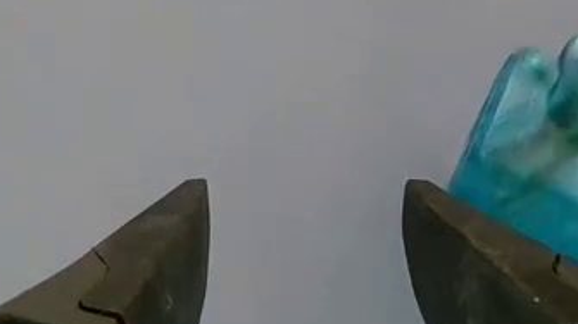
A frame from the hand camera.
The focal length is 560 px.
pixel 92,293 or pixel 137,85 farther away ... Pixel 137,85
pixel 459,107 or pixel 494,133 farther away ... Pixel 459,107
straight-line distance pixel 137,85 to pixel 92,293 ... 26.5 cm
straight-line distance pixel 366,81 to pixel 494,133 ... 12.9 cm
